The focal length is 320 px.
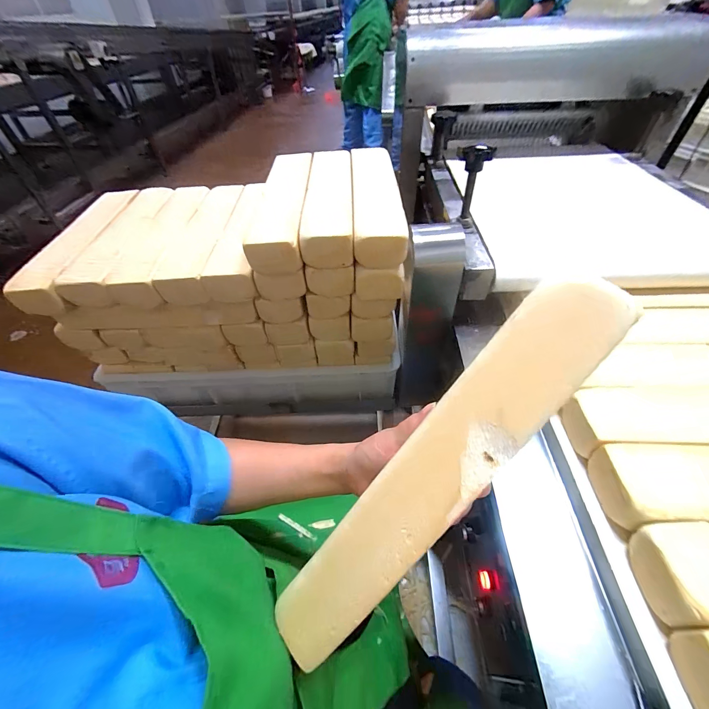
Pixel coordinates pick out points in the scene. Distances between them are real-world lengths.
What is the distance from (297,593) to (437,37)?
3.402 feet

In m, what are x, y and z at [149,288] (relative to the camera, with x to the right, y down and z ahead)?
(-0.322, -0.103, 0.505)

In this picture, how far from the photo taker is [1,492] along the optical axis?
176 mm

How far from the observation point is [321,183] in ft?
2.341

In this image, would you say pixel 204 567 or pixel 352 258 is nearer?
pixel 204 567

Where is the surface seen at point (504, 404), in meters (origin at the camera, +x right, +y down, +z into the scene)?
(0.099, 0.033, 0.214)

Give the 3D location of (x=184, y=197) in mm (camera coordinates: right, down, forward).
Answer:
(-359, -332, 682)

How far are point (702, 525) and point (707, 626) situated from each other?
0.277 feet

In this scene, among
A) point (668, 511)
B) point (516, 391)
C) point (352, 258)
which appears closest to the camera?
point (516, 391)

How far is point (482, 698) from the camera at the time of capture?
50.7cm

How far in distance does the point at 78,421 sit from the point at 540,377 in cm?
33.6

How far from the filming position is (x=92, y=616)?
0.180 metres

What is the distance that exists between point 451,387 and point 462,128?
3.369 feet

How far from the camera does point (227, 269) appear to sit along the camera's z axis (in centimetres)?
49.0

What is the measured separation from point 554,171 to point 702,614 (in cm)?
93.4

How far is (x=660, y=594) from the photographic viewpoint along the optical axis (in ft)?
0.929

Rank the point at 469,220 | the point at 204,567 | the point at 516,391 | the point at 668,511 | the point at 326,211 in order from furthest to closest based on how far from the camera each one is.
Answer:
the point at 326,211, the point at 469,220, the point at 668,511, the point at 204,567, the point at 516,391

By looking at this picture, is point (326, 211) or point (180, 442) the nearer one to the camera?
point (180, 442)

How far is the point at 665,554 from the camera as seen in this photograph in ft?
0.933

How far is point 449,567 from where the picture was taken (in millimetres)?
1002

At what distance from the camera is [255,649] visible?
0.237m

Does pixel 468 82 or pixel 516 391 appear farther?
pixel 468 82

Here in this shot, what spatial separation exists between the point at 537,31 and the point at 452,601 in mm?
1511
